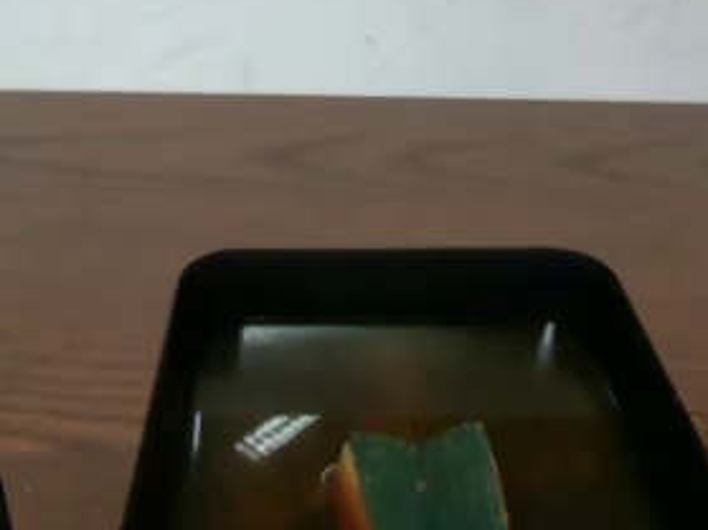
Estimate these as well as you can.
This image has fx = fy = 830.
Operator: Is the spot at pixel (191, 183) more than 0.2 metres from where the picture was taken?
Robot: Yes
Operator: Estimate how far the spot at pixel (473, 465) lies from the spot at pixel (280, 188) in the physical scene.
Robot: 0.25 metres
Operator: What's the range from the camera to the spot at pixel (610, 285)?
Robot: 0.35 metres
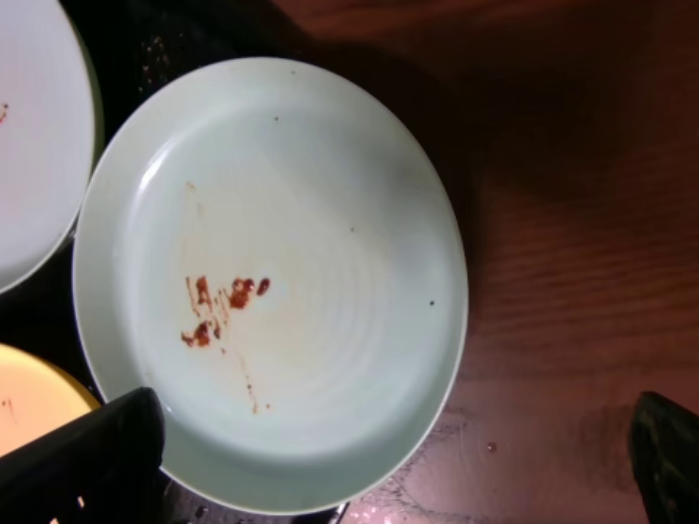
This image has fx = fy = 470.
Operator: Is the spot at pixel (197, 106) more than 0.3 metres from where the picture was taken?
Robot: No
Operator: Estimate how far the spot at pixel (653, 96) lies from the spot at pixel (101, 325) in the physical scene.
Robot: 0.27 metres
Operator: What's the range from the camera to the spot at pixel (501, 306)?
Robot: 0.21 metres
